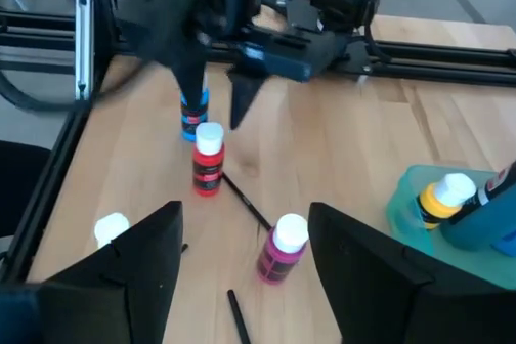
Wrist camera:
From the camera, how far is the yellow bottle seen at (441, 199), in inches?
12.2in
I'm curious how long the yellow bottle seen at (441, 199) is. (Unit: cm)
5.4cm
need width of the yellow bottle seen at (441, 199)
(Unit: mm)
33mm
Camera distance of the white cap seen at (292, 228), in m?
0.268m
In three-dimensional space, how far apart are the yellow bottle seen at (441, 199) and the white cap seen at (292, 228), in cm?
15.8cm
